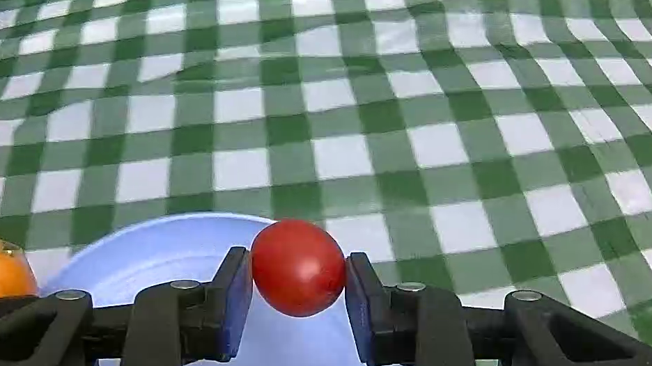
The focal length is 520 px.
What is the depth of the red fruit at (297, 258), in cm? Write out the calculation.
Actual size ≈ 2.7 cm
Opposite edges: (297, 220), (297, 316)
Apparent size = 316 - 220 = 96 px
Depth = focal length × actual size / apparent size = 520 × 2.7 / 96 = 14.6 cm
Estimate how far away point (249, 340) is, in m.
0.24
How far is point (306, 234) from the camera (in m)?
0.14
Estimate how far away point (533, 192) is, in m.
0.29
